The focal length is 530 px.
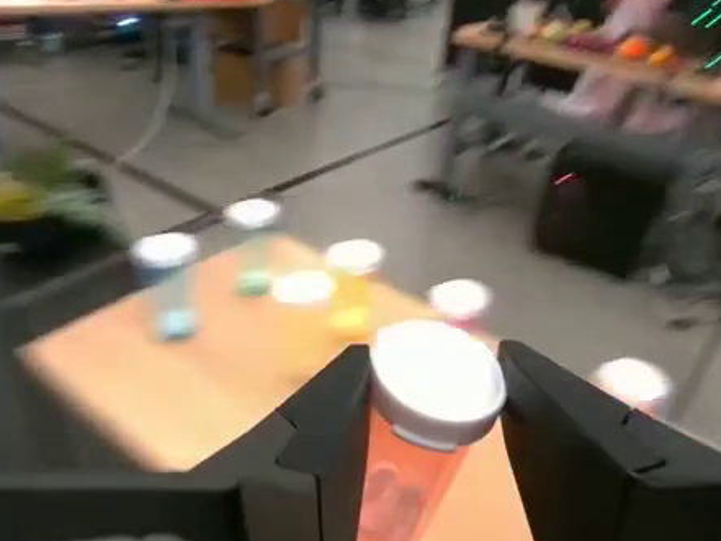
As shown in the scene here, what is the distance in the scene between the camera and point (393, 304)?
0.376 meters

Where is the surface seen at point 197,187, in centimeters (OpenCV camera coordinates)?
(-81.1, -41.5, 265.9)

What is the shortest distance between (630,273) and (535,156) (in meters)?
0.832

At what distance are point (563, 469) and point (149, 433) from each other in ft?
0.797

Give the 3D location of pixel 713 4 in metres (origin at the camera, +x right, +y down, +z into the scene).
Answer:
(1.525, -1.152, 2.209)

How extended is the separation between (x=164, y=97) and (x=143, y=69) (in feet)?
2.537

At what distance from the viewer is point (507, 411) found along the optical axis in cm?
9.3

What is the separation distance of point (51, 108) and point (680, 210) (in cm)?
357.8

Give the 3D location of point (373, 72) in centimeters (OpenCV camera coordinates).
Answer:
(12.0, -177.5, 474.2)

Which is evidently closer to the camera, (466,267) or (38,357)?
(38,357)

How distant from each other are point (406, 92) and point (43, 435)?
4.302 m

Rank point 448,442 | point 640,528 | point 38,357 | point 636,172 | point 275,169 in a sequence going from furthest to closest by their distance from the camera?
point 275,169 → point 636,172 → point 38,357 → point 448,442 → point 640,528

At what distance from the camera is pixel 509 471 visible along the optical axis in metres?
0.267

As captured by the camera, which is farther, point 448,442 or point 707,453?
point 448,442

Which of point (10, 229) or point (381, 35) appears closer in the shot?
point (10, 229)

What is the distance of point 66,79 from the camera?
3.828m

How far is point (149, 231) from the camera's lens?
2.293m

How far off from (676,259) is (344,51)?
3.907 metres

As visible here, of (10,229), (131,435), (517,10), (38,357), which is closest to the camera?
(131,435)

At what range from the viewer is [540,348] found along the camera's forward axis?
1855 mm

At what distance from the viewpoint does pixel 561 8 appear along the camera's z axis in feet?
7.992

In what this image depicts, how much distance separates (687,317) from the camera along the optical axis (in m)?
2.071

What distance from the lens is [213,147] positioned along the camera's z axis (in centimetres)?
307.4
